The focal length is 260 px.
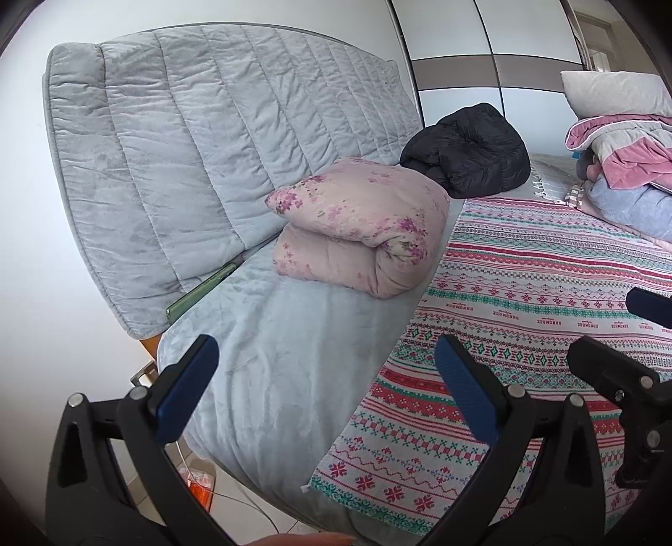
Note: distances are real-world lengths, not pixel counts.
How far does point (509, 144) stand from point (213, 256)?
0.831m

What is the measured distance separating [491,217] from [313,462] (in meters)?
0.596

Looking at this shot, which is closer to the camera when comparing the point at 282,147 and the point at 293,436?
the point at 293,436

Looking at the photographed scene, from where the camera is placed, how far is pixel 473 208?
22.49 inches

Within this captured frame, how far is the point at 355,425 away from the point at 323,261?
0.820 ft

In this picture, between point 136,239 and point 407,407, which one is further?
point 136,239

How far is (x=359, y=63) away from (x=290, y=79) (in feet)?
1.801

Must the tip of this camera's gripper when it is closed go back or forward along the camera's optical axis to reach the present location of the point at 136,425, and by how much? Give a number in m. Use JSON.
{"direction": "back", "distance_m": 0.085}

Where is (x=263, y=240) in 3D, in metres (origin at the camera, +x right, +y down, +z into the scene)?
(-0.125, -0.057, 0.497)

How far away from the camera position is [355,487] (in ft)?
0.503

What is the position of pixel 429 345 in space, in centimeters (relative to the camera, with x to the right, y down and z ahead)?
(11.7, 8.7, 27.0)

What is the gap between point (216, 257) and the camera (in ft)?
1.382

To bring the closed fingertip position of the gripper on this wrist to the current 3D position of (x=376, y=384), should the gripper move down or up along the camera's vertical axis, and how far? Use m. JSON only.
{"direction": "down", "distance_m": 0.083}

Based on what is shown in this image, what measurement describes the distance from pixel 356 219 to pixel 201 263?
10.63 inches

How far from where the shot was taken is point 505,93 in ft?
4.409

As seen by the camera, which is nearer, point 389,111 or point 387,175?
point 387,175

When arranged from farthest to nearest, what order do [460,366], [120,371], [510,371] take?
[120,371] → [510,371] → [460,366]

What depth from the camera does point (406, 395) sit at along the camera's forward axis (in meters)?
0.223

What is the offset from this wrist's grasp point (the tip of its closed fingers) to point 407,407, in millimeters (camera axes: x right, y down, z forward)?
(77, 97, 82)

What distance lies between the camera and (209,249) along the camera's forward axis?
415mm

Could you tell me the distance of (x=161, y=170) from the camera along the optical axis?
0.344m

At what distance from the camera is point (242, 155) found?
47.1cm

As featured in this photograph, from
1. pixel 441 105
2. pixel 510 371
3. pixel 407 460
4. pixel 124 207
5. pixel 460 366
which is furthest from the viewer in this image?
pixel 441 105

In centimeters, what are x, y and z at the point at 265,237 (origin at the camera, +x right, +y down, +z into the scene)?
(-12.3, -6.2, 50.0)

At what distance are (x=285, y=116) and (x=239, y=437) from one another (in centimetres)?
65.9

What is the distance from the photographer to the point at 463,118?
0.627m

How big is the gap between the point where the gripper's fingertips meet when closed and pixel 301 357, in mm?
179
